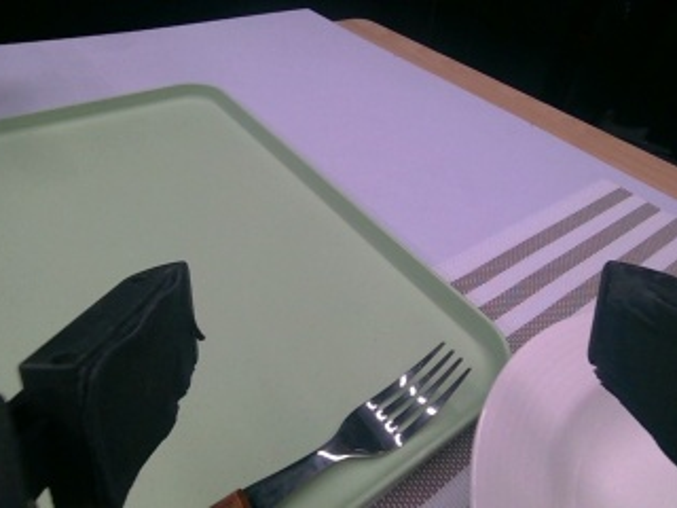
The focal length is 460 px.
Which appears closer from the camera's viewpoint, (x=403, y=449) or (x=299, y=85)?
(x=403, y=449)

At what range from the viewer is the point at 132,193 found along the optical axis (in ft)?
1.04

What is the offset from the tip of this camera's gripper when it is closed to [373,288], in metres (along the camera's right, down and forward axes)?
(0.008, 0.013, 0.149)

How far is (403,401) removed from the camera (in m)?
0.21

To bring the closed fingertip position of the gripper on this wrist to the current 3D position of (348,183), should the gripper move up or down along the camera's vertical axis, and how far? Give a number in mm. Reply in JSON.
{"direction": "up", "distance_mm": 60}

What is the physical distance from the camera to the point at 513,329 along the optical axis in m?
0.25

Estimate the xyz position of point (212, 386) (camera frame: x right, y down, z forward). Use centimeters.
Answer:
(-5.7, 6.0, 21.1)

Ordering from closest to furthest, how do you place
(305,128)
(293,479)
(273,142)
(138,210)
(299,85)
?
(293,479) → (138,210) → (273,142) → (305,128) → (299,85)

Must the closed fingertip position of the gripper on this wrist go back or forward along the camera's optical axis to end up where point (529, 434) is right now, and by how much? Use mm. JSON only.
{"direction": "forward", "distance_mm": 58}

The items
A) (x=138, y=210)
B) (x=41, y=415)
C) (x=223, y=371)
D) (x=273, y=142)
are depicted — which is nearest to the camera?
(x=41, y=415)

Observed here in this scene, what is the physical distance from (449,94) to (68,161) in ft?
1.18

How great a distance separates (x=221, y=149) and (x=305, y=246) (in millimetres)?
134

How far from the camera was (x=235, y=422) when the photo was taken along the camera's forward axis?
19.9cm

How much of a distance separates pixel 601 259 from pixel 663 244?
5.4 cm

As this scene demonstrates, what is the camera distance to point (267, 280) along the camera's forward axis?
0.860 feet

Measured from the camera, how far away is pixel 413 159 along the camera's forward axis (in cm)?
37.6

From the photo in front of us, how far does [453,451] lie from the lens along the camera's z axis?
196mm

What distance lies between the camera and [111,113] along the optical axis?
40.0cm

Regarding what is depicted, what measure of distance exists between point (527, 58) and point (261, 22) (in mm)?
1282

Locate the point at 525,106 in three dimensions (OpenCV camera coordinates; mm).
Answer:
(207, -162, 501)

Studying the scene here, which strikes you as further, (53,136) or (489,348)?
(53,136)

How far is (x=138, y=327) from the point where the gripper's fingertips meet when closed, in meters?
0.06

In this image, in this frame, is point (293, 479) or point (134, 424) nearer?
point (134, 424)

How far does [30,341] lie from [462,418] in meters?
0.21

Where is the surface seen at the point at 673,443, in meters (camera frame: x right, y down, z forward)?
(0.055, 0.031, 0.073)

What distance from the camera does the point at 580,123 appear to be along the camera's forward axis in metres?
0.48

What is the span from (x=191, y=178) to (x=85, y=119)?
134 mm
